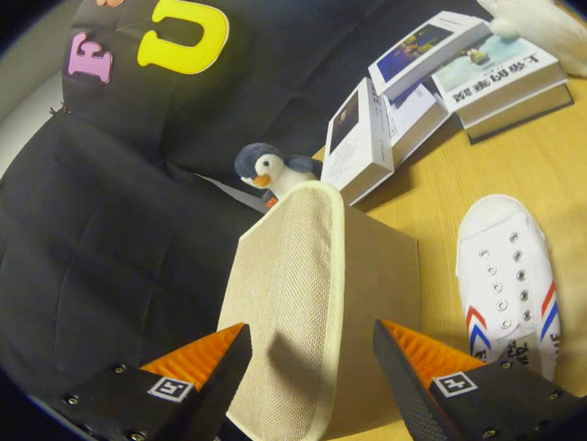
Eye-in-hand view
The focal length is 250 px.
> What's the range from the camera to the storage box located at <378, 277>?
21.2 centimeters
> The stacked books located at <443, 80> closer than the spot at pixel <352, 127>? (yes/no)
Yes
> For this image, determine the depth of the spot at pixel <430, 160>.
33.6 centimeters
> Could you estimate how far the spot at pixel <487, 161> is from the camera?
23.7 centimeters
> How much more distant than the spot at pixel <411, 393> is the spot at pixel <140, 65>?
53.9 centimeters
